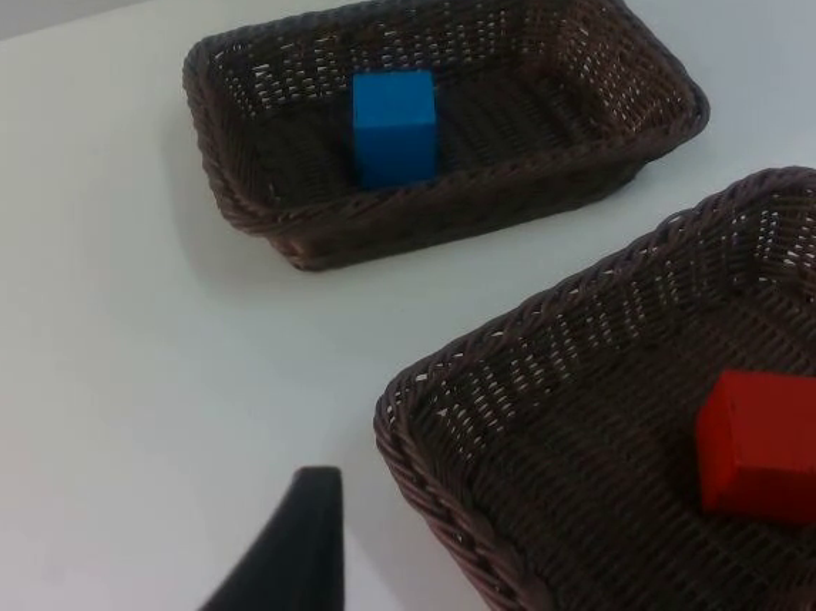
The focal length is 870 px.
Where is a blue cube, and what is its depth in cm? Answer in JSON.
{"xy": [395, 127], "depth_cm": 51.5}
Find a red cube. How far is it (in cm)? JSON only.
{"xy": [756, 443], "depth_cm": 37.5}
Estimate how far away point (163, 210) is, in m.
0.575
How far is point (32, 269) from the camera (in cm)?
54.5
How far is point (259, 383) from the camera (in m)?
0.481
